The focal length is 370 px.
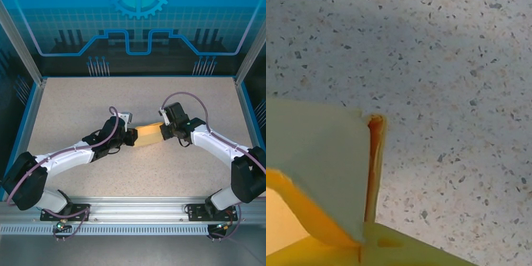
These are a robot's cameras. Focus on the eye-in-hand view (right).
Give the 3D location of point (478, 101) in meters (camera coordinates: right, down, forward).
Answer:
(0.044, -0.018, 0.218)

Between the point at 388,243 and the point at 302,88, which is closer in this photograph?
the point at 388,243

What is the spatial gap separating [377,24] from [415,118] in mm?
58

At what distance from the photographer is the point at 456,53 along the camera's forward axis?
0.22 metres

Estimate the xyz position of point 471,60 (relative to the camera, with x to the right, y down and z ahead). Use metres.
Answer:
(0.041, -0.042, 0.220)

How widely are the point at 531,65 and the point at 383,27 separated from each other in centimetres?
8.9

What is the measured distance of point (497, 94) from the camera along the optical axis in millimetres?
220

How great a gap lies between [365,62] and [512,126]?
9.1 centimetres

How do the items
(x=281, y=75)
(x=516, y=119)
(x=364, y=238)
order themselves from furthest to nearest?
(x=516, y=119) → (x=281, y=75) → (x=364, y=238)

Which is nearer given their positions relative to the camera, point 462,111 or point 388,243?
point 388,243

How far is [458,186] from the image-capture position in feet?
0.70

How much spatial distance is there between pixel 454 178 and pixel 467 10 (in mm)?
98

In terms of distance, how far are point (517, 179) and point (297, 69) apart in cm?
13.7

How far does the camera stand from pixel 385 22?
0.699 feet

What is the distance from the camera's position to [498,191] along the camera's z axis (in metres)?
0.22

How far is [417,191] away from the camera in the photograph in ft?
0.68

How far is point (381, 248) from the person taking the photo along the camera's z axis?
79 mm

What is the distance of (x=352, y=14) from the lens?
0.21 metres

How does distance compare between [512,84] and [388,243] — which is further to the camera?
[512,84]

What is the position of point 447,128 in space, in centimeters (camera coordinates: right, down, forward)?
(2.7, -0.3, 21.4)

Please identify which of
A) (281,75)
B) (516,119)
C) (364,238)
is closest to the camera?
(364,238)

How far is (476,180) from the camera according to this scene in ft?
0.70
